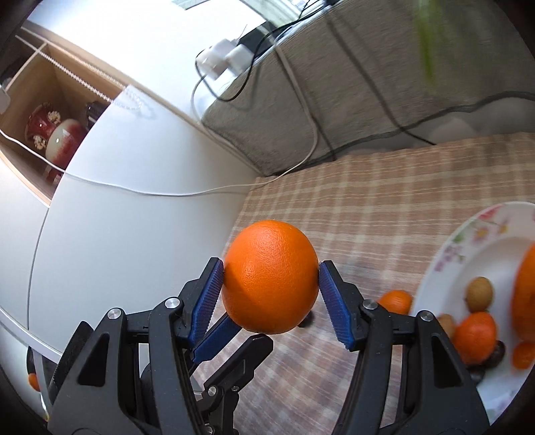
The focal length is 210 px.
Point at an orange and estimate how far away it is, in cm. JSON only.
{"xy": [270, 289], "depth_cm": 10.2}
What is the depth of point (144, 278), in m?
0.337
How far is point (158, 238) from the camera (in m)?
0.363
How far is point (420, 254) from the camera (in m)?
0.154
